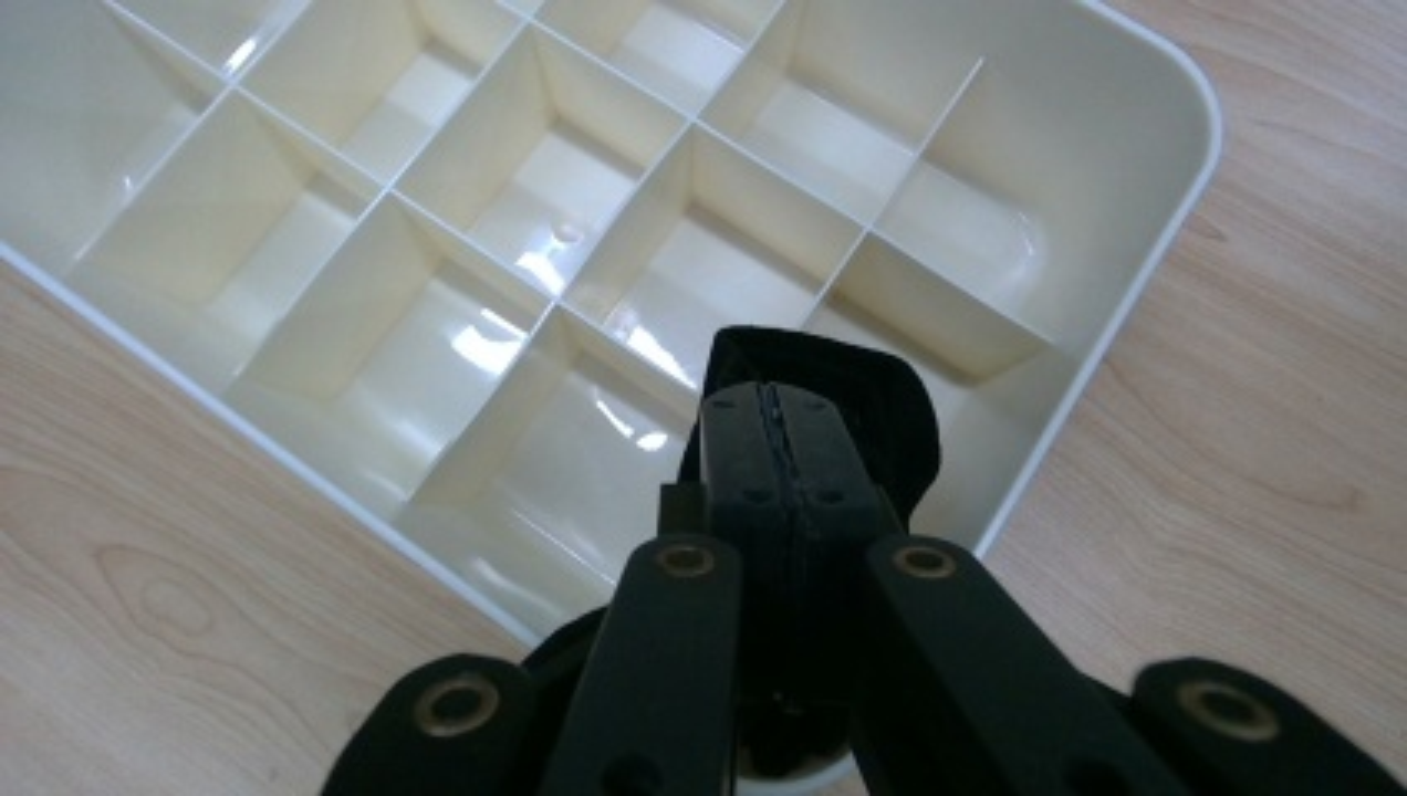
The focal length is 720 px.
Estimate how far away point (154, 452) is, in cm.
23.2
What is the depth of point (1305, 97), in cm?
25.2
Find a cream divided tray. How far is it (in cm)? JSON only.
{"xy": [1143, 250], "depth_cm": 16.6}
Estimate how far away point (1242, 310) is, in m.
0.238
